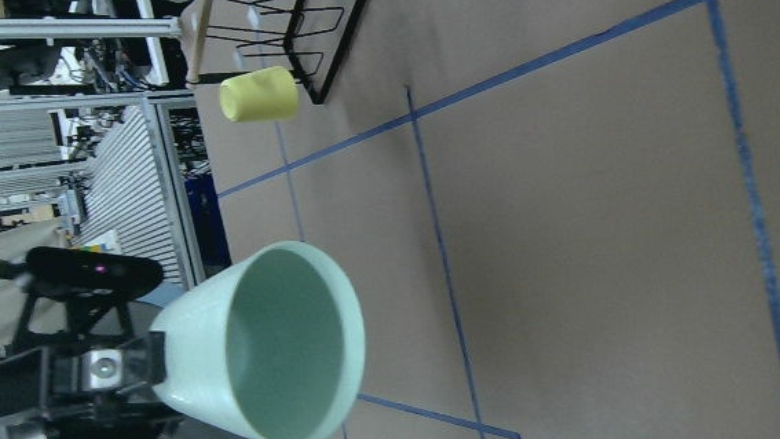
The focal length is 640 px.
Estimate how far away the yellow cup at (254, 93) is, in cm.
83.1
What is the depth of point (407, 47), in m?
0.78
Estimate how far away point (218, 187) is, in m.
1.44
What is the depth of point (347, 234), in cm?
98.9
